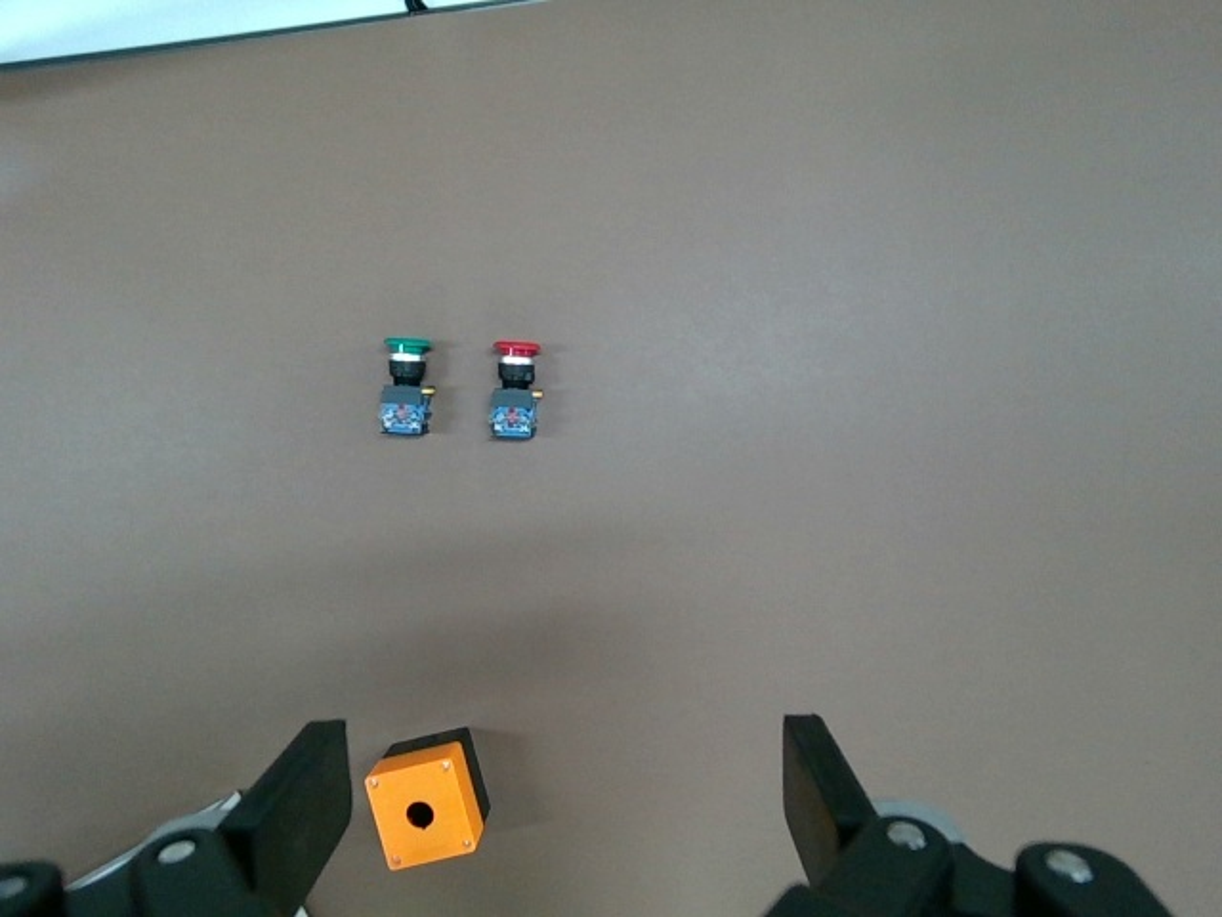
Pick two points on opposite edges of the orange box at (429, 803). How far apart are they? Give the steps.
Real size ≈ 9.7 cm
Edges: (412, 739), (444, 857)
Size in pixels = √((444 - 412)² + (857 - 739)²) = 122 px
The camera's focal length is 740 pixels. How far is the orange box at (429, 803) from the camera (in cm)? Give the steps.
Distance from the camera = focal length × real size / size in pixels = 740 × 9.7 / 122 = 58.8 cm
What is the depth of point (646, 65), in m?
0.60
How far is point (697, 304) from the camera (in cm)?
61.1
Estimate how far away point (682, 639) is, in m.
0.63
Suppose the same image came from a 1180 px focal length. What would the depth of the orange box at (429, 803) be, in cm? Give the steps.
Distance from the camera = focal length × real size / size in pixels = 1180 × 9.7 / 122 = 93.8 cm
